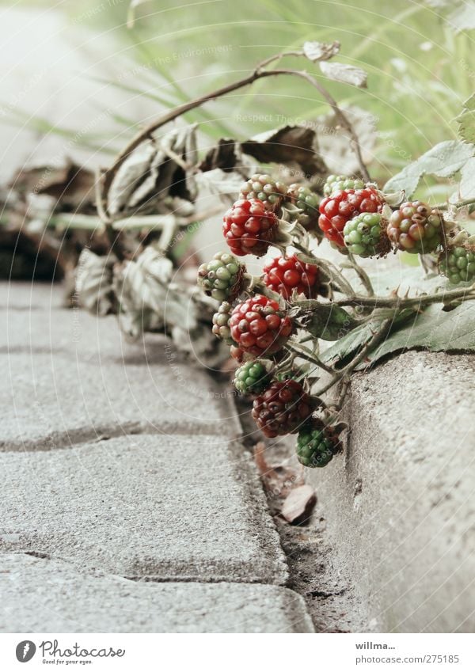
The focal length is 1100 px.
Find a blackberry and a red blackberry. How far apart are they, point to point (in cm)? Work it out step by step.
Blackberry: pixel (346, 210), depth ~ 28.2 cm
Red blackberry: pixel (259, 326), depth ~ 27.0 cm
Gap across the image ~ 3.7 cm
Depth gap = 28.2 - 27.0 = 1.2 cm
Distance = sqrt(gap across the image**2 + depth gap**2) = sqrt(3.7**2 + 1.2**2) = 3.9 cm
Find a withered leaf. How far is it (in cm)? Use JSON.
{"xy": [287, 149], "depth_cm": 37.3}
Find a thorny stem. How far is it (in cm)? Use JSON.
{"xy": [222, 93], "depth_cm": 36.9}
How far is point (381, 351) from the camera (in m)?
0.30
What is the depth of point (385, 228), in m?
0.28
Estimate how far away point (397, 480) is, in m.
0.26
